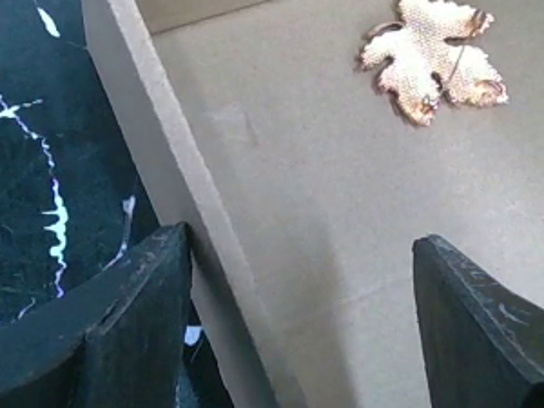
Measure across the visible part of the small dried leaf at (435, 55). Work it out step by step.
Real size ≈ 4.0 cm
Endpoints: (395, 21), (493, 104)
Size in pixels = √((493 − 395)² + (104 − 21)²) = 128 px
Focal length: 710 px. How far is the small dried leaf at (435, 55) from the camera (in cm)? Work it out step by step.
Depth = focal length × real size ÷ size in pixels = 710 × 4.0 ÷ 128 = 22.2 cm
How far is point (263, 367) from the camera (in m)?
0.12
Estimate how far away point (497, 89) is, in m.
0.22
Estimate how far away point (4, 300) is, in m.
0.17
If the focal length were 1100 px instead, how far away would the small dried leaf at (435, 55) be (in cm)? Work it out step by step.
Depth = focal length × real size ÷ size in pixels = 1100 × 4.0 ÷ 128 = 34.4 cm
